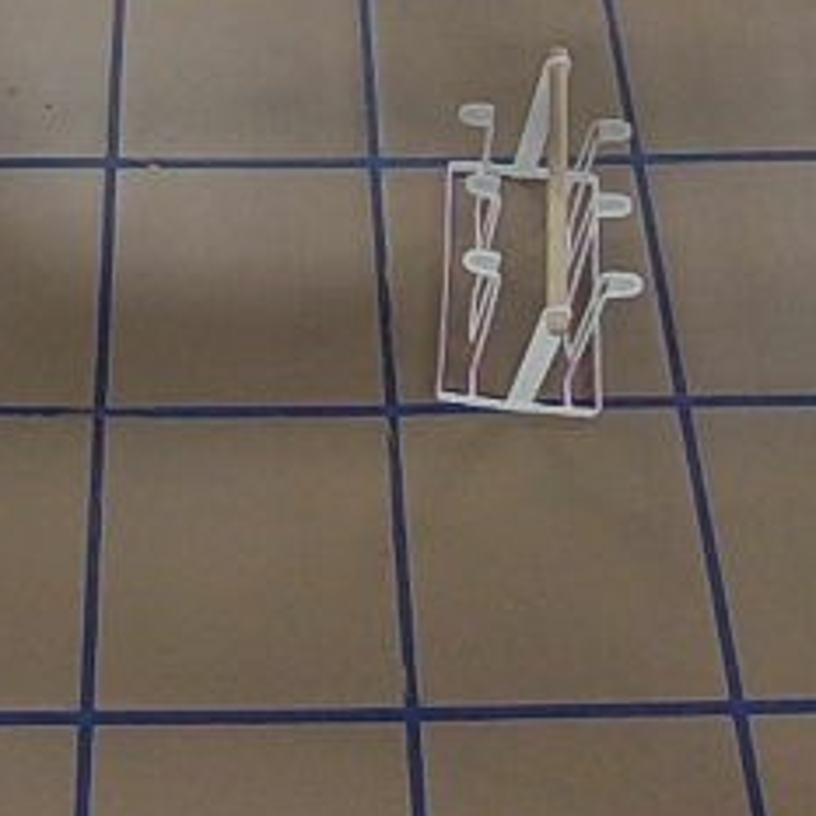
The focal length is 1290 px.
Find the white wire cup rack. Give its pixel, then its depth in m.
(523, 253), 1.124 m
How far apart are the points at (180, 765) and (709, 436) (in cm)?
49.1
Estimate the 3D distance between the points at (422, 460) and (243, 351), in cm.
17.2
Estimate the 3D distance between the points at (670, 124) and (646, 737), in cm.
54.4
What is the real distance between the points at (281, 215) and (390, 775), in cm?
46.9
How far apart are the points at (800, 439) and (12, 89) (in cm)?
75.4
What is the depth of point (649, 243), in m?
1.138
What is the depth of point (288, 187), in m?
1.170
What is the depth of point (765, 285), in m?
1.115
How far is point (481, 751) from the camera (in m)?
0.932
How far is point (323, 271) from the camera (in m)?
1.124
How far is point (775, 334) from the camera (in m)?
1.090
